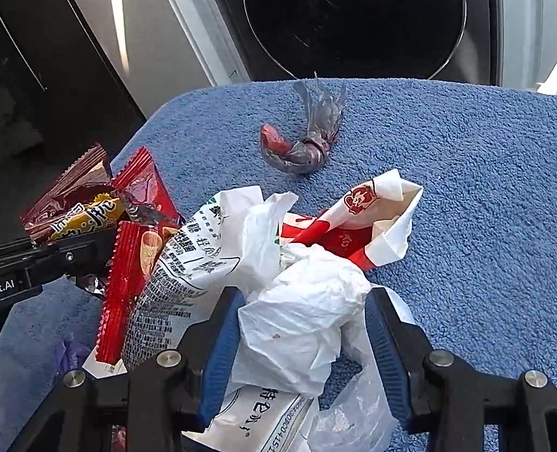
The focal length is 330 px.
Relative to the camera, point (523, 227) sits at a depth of 6 inches.
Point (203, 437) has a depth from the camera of 5 inches.
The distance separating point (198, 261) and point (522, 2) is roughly 30 inches.
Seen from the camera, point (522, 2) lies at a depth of 17 inches.
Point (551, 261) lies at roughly 5 inches from the camera.
